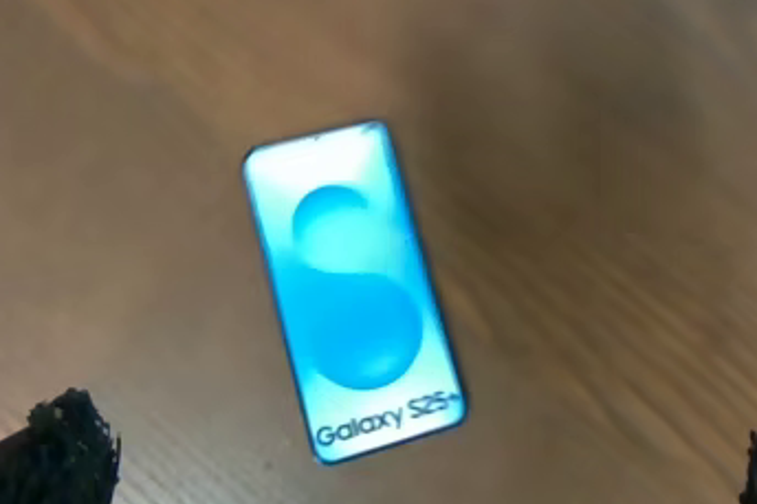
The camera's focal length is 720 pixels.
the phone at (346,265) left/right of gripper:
left
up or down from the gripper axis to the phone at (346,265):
down
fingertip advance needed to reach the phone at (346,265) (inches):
9
